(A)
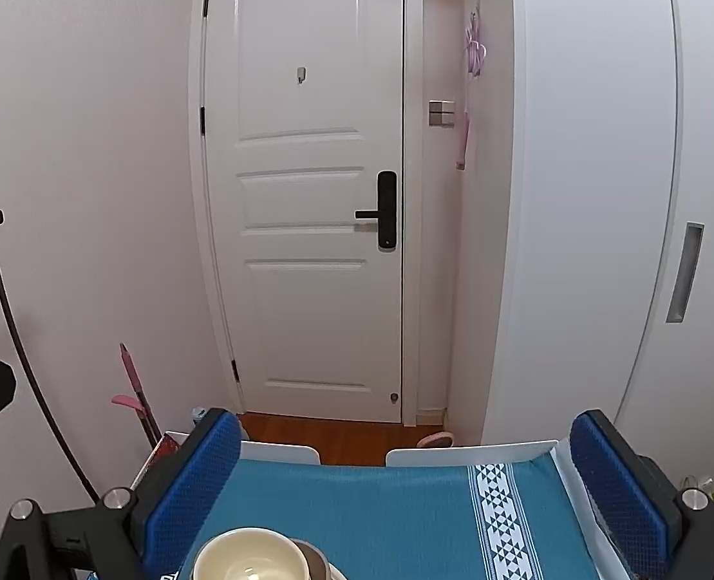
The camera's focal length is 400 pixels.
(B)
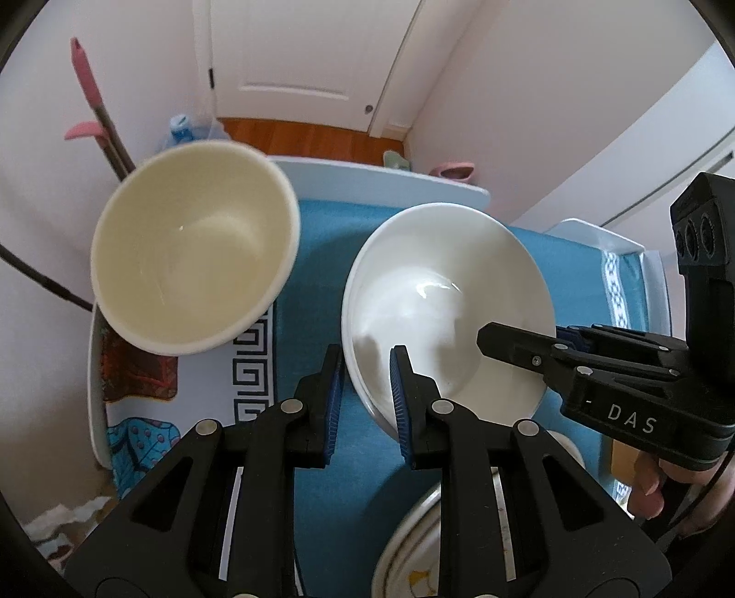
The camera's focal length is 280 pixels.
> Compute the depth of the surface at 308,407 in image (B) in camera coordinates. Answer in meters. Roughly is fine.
0.08 meters
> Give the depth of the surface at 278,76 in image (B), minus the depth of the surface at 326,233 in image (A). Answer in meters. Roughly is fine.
-0.52 meters
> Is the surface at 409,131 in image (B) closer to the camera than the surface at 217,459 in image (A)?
no
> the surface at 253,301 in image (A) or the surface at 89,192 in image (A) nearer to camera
the surface at 89,192 in image (A)
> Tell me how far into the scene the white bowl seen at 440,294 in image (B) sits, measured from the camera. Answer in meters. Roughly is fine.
0.16 meters
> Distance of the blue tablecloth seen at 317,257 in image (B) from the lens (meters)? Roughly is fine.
0.16 meters
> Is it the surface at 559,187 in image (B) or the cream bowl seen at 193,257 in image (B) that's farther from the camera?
the surface at 559,187 in image (B)
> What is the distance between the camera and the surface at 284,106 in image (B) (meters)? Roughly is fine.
0.92 meters
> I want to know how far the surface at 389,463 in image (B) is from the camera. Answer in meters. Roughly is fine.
0.14 meters
